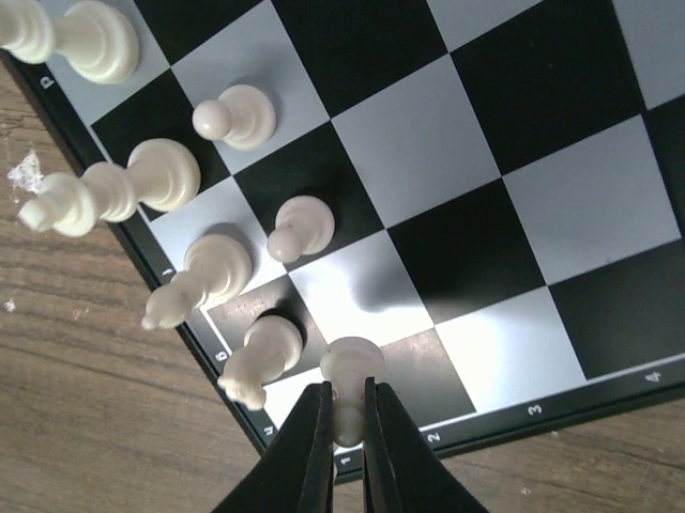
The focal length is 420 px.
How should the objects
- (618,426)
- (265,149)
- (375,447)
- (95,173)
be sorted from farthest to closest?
(618,426) → (265,149) → (95,173) → (375,447)

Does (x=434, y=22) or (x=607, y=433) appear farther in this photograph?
(x=607, y=433)

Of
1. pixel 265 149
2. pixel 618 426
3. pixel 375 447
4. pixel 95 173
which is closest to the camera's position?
pixel 375 447

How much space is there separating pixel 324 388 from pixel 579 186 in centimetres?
7.6

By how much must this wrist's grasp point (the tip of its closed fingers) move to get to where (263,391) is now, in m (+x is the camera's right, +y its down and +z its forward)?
(-0.022, 0.002, 0.016)

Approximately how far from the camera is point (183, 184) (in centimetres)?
11.1

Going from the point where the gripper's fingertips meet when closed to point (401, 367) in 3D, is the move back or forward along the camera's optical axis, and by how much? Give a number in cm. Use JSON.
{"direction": "forward", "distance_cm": 3.0}

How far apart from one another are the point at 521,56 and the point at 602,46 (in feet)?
0.05

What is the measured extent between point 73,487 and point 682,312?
25.6 centimetres

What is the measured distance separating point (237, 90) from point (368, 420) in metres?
0.08

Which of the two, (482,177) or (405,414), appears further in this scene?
(482,177)

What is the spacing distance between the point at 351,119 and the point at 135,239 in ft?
0.25

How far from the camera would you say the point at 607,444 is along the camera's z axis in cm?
13.8

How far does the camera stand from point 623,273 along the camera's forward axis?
10.4 centimetres

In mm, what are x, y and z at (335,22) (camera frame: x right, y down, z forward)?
(-1, -55, 98)

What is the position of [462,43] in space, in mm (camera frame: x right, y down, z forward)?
(28, -48, 94)

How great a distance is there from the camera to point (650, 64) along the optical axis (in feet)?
0.29

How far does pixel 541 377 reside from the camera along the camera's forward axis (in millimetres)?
118

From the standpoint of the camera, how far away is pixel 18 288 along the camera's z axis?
16.6 cm

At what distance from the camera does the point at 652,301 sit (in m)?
0.10

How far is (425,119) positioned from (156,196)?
0.07m

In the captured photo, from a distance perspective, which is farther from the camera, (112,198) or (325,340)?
(325,340)

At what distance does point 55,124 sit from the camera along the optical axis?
0.12m

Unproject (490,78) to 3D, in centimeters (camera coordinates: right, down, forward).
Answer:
(3.5, -4.1, 9.5)

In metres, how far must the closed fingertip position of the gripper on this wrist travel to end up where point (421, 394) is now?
0.04

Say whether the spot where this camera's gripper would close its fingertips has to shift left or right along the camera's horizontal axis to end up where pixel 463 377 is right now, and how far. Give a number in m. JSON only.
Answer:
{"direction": "right", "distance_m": 0.035}

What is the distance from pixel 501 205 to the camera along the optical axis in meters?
0.10
